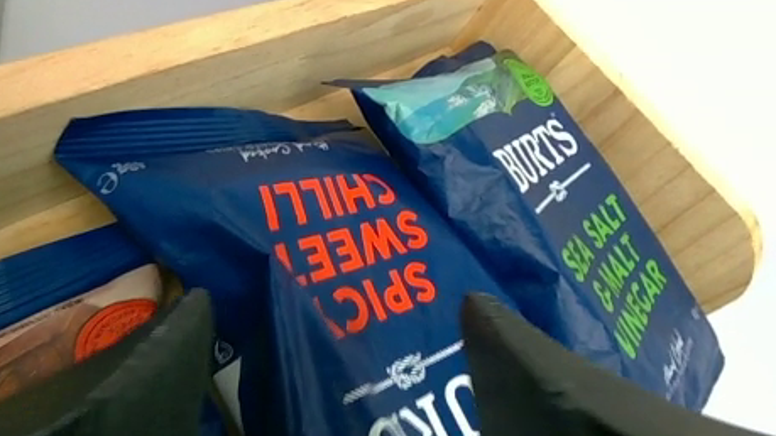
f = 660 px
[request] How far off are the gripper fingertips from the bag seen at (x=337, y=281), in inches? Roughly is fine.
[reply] 1 inch
